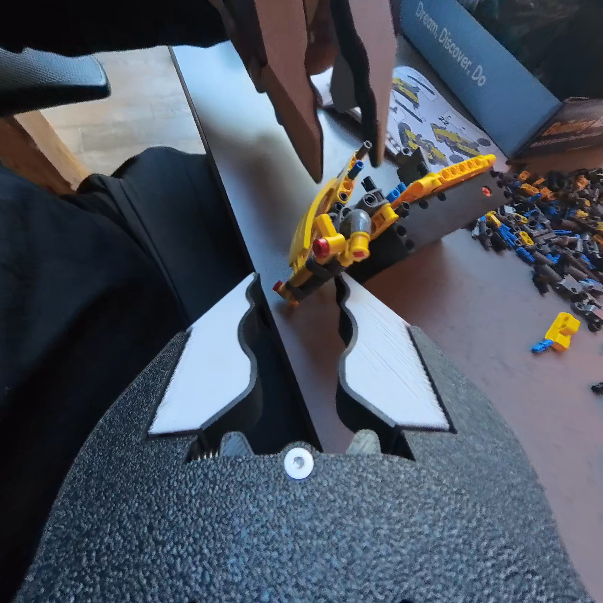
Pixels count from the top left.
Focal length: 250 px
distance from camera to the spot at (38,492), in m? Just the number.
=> 0.110
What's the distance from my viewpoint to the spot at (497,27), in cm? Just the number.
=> 27.8
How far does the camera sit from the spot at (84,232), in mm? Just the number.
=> 168
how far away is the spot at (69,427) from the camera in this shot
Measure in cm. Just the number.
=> 12.1
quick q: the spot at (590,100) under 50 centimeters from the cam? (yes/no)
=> yes
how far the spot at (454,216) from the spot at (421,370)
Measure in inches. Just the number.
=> 4.1
